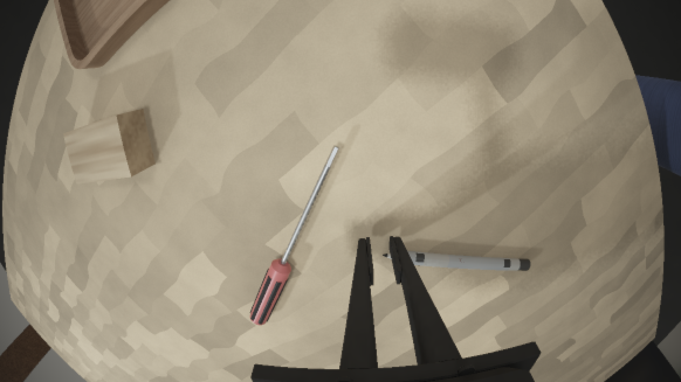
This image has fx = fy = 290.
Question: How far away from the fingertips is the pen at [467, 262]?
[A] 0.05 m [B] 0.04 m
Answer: [A] 0.05 m

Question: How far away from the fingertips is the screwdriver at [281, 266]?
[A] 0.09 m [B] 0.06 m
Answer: [B] 0.06 m

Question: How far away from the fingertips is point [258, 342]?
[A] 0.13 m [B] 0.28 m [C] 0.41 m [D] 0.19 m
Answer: [A] 0.13 m

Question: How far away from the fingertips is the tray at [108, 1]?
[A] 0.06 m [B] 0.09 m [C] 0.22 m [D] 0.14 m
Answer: [C] 0.22 m

